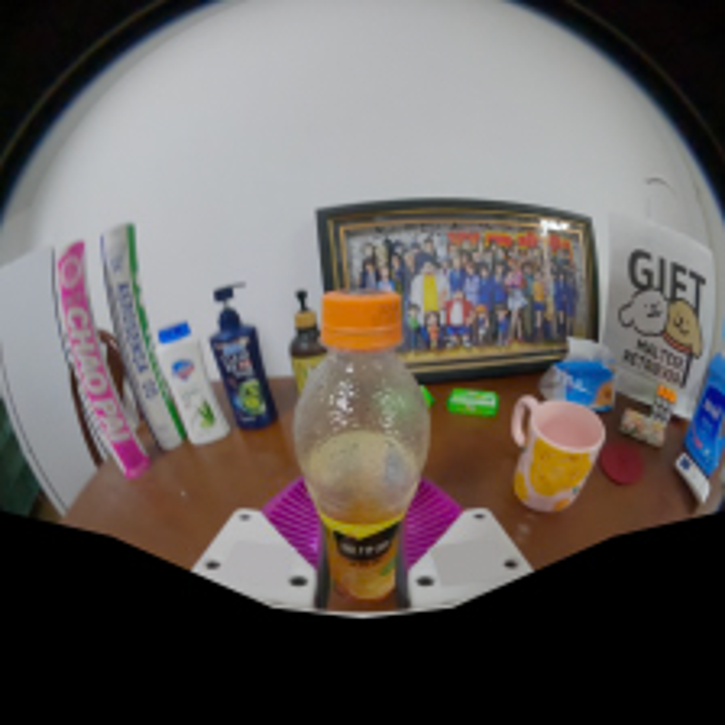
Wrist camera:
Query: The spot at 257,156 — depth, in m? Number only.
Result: 0.476
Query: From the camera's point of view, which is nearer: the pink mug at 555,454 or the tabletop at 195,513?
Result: pink mug
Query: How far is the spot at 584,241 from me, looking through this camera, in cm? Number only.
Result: 44.9
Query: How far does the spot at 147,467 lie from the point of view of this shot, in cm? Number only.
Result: 36.6
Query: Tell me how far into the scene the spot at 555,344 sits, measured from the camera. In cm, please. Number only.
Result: 52.2
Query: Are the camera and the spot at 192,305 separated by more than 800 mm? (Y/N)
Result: N
